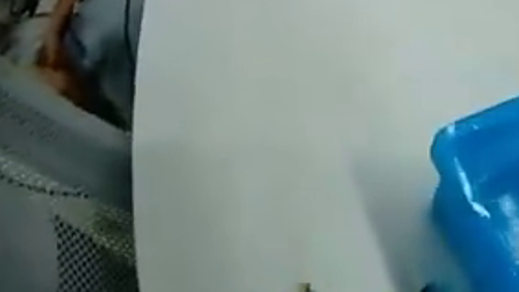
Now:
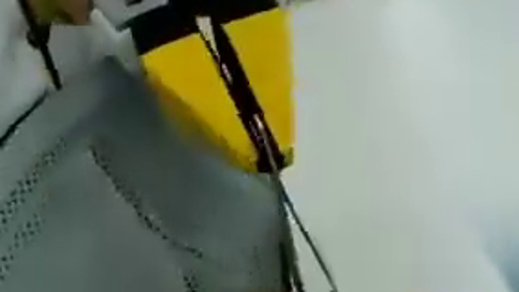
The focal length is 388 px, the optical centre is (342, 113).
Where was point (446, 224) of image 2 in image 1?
[316, 177]
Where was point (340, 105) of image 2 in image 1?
[211, 5]
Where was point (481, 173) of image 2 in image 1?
[369, 103]
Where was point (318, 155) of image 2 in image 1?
[176, 74]
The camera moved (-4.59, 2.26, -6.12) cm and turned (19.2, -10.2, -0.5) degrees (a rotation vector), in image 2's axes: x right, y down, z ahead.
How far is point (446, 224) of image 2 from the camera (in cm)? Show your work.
Same point in image 1: (316, 177)
Lens distortion: too large to triangulate
Depth ≈ 22.9 cm
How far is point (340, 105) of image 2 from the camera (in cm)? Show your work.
Same point in image 1: (211, 5)
Lens distortion: too large to triangulate
Depth ≈ 36.7 cm
